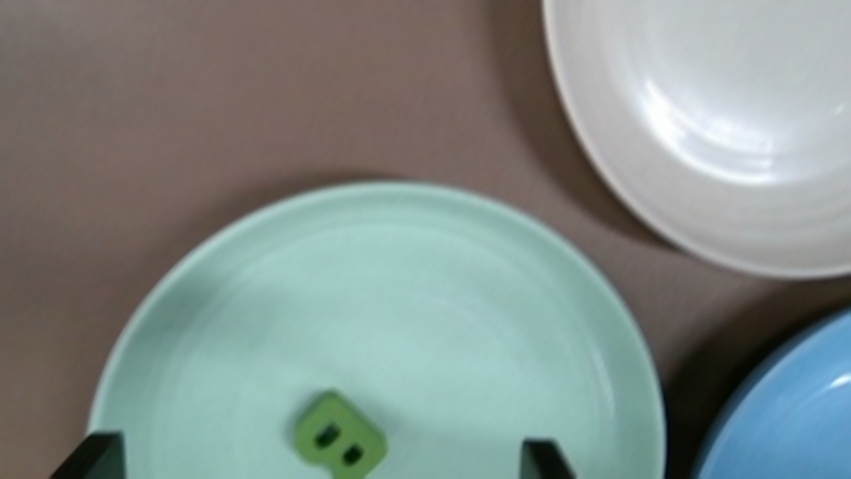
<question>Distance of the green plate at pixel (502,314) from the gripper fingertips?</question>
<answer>Roughly 9.9 centimeters</answer>
